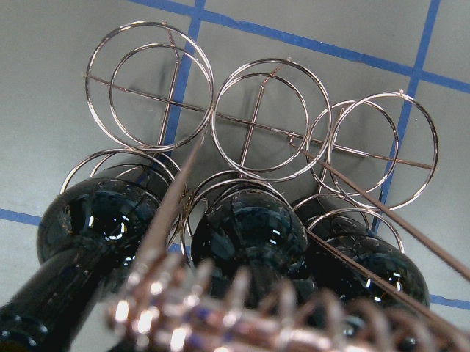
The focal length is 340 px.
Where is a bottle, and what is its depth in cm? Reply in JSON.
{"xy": [250, 229], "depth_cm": 17.5}
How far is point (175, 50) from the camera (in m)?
0.337
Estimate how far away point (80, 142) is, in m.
0.342
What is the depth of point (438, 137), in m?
0.372
